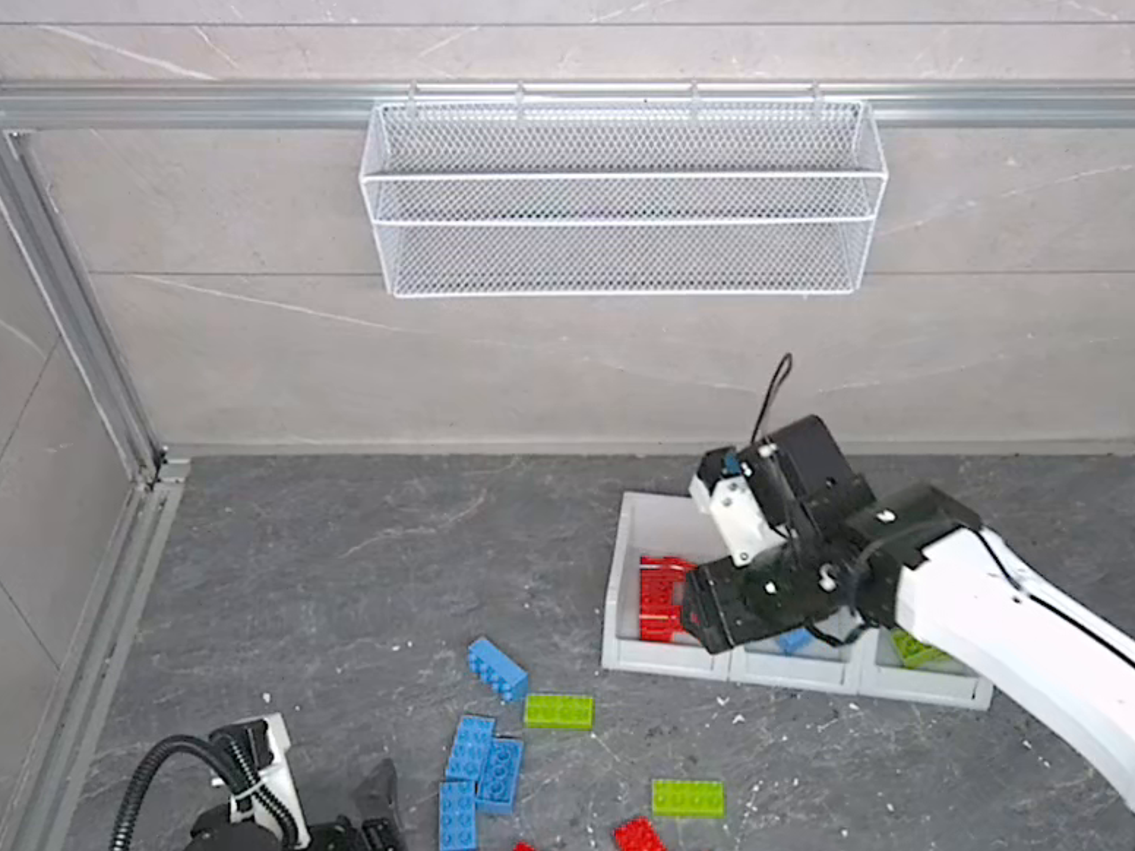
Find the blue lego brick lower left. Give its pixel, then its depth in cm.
(459, 796), 93.9 cm
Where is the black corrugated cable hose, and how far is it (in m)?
(196, 742), 0.626 m
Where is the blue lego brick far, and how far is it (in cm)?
(503, 674), 101.1 cm
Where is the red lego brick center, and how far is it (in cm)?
(639, 842), 91.1 cm
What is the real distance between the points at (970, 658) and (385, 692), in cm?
60.5
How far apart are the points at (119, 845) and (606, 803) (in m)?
0.480
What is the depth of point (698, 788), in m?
0.956
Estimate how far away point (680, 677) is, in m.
1.029
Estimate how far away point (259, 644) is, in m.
1.068
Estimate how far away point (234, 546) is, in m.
1.150
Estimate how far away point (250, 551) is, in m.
1.145
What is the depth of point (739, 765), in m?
0.982
